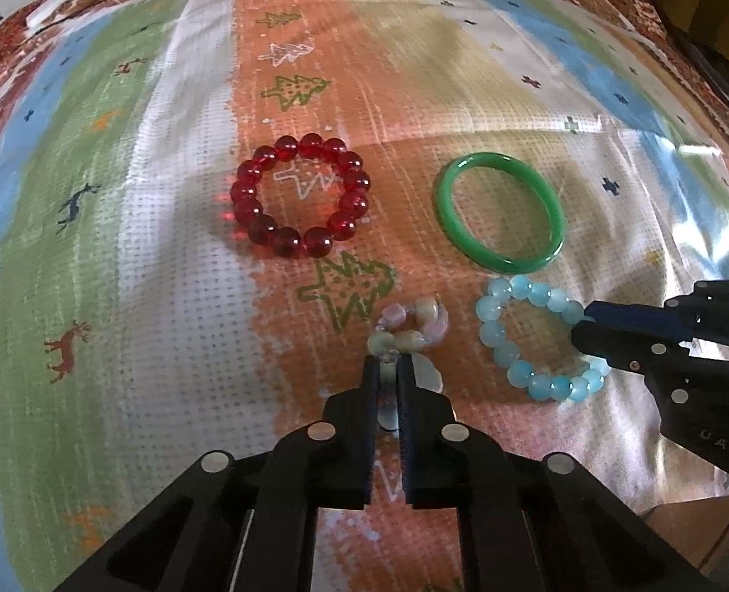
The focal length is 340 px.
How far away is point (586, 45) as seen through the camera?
30.4 centimetres

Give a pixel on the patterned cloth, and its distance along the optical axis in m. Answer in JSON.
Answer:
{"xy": [103, 251], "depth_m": 0.132}

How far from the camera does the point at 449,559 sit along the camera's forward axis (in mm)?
101

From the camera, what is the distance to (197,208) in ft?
0.483

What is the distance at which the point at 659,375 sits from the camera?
0.091m

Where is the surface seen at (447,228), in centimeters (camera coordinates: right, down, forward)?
(4.0, -3.2, 15.6)

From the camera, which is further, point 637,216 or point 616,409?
point 637,216

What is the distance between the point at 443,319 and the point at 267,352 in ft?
0.235

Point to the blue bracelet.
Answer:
(496, 354)

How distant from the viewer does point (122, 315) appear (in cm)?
12.3

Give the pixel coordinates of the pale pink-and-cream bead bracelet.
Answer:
(413, 325)

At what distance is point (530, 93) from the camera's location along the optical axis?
0.210 m

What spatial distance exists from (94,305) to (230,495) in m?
0.120

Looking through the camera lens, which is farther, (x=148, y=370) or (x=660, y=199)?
(x=660, y=199)

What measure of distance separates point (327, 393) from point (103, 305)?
11.0 centimetres

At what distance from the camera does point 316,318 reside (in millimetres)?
135

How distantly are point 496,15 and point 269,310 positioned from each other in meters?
0.417

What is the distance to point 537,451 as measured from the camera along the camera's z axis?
0.391 ft

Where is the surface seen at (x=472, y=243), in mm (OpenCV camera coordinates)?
(50, -24, 152)

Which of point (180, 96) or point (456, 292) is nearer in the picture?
point (456, 292)
